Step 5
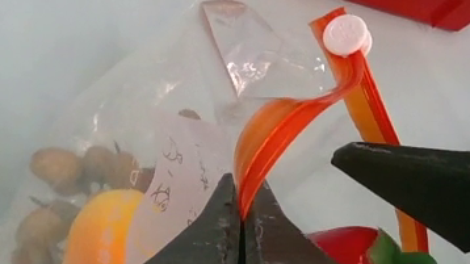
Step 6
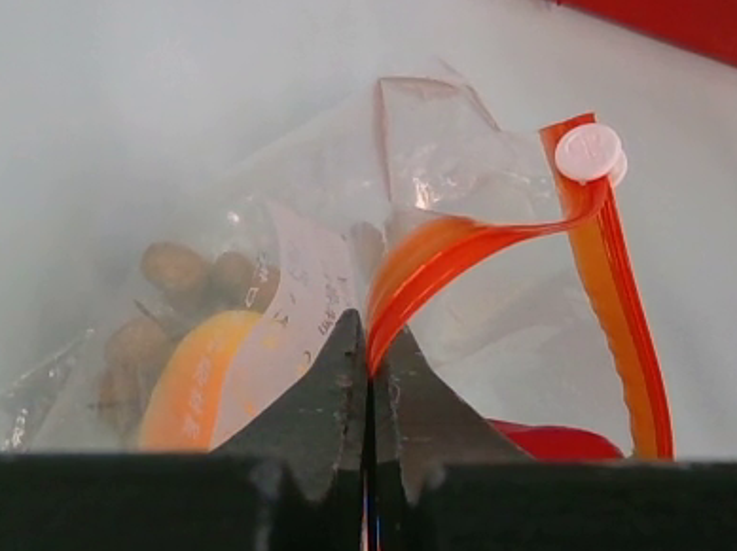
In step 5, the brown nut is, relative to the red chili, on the left.
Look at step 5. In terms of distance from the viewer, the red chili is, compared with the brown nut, closer.
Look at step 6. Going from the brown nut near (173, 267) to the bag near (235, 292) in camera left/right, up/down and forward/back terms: 3 cm to the right, 1 cm down and 0 cm back.
